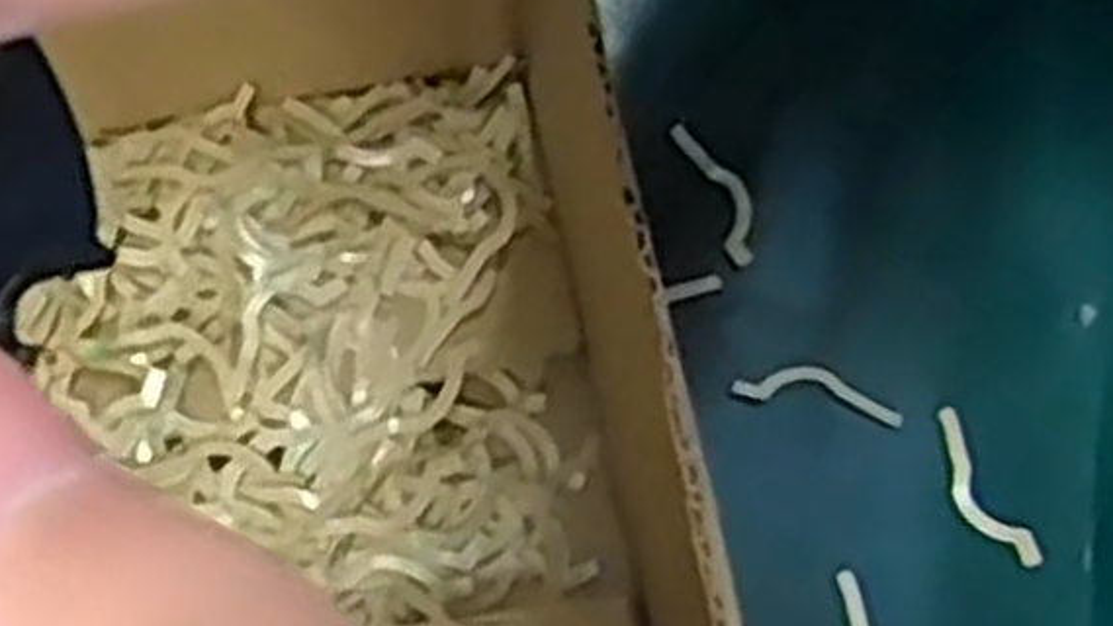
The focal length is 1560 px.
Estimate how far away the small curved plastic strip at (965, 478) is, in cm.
33.6
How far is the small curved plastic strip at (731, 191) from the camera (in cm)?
35.7
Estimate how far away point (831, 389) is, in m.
0.339
